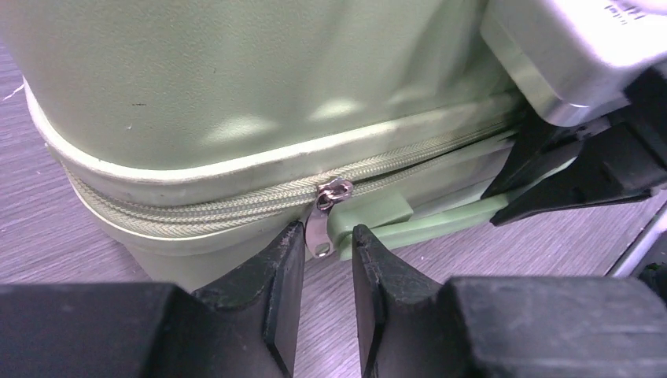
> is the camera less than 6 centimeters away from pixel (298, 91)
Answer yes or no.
No
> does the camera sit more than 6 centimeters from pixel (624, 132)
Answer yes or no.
Yes
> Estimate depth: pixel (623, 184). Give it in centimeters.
Somewhere near 12.0 centimeters.
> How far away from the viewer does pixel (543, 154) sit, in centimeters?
Pixel (543, 154) sits about 16.8 centimeters away.
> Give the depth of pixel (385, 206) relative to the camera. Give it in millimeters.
Maybe 171 millimeters.
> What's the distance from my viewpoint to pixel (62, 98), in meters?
Maybe 0.076 meters.
